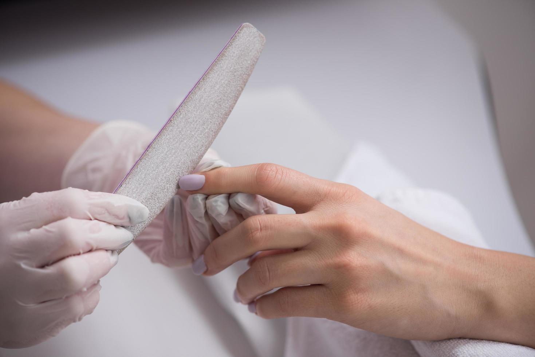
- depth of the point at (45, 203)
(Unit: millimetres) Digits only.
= 240
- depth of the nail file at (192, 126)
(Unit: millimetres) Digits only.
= 274
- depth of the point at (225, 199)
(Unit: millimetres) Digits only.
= 274
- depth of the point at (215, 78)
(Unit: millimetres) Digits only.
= 282
